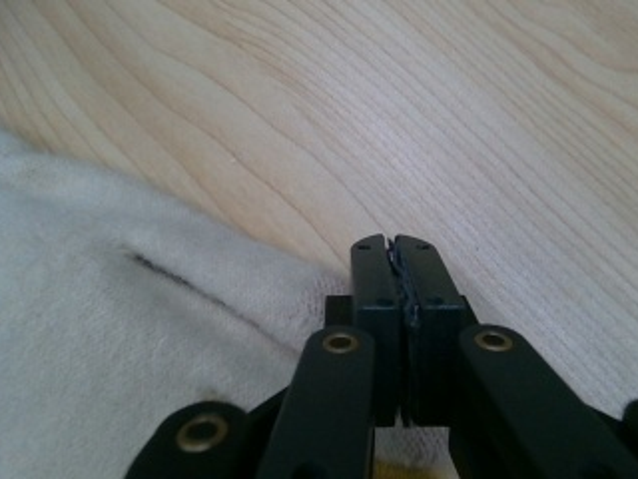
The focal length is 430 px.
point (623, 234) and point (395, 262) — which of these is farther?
point (623, 234)

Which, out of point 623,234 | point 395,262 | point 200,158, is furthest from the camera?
point 200,158

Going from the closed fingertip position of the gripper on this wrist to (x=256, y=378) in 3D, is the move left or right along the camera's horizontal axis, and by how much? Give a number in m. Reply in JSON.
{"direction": "left", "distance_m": 0.030}

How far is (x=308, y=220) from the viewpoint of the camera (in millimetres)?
129

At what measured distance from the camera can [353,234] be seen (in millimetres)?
125

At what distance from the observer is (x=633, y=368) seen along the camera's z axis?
0.339ft

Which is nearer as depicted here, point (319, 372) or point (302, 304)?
point (319, 372)

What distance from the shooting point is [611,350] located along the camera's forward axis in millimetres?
106

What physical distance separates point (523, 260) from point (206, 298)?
8.4 centimetres

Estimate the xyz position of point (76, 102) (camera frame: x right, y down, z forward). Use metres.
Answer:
(-0.083, -0.047, 0.155)

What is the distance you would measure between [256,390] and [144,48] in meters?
0.132

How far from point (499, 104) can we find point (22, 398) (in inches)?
5.66

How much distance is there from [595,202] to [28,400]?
145 mm

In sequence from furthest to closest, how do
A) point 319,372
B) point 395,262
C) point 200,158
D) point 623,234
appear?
point 200,158
point 623,234
point 395,262
point 319,372

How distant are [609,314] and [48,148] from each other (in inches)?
6.99

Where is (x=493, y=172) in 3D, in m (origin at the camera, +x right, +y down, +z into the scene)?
(0.052, -0.020, 0.126)

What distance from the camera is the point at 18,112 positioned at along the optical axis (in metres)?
0.156

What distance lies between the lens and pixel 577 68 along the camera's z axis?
13.5cm

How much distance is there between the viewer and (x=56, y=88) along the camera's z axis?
0.158 metres

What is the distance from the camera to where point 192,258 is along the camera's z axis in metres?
0.099

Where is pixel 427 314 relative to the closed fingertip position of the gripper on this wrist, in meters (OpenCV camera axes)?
(0.001, 0.006, -0.040)

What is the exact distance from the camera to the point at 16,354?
0.105 metres

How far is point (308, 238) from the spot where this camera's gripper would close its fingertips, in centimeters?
2.6

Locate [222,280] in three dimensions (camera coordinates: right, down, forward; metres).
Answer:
(-0.021, 0.009, 0.097)

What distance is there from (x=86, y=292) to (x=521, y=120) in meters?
0.128

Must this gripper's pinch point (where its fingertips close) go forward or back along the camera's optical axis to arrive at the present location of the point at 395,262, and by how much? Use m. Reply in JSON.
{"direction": "back", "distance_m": 0.021}

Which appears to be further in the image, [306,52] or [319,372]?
[306,52]
